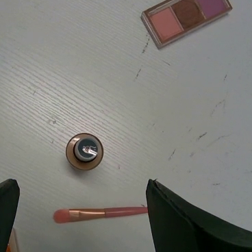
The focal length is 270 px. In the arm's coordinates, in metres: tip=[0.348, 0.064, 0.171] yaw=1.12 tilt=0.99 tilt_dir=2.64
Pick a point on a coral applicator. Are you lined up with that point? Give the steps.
Coral applicator: at (100, 212)
Where the gripper would land if lowered straight down: (75, 184)
Error right in the picture ≈ 0.028 m
Error up in the picture ≈ -0.031 m
Picture right, in the arm's axes = (cos(yaw), sin(yaw)) = (cos(1.12), sin(1.12)) = (0.436, 0.900)
Picture up, in the arm's axes = (-sin(yaw), cos(yaw)) = (-0.900, 0.436)
Move = error right * picture right + error up * picture up = 0.028 * (0.436, 0.900) + (-0.031) * (-0.900, 0.436) = (0.040, 0.012) m
Goal = tip + move = (0.348, 0.064) + (0.040, 0.012) = (0.388, 0.076) m
Distance to move = sqrt(0.040^2 + 0.012^2) = 0.042 m
Lined up (within 0.02 m)? 0.042 >= 0.02, so no
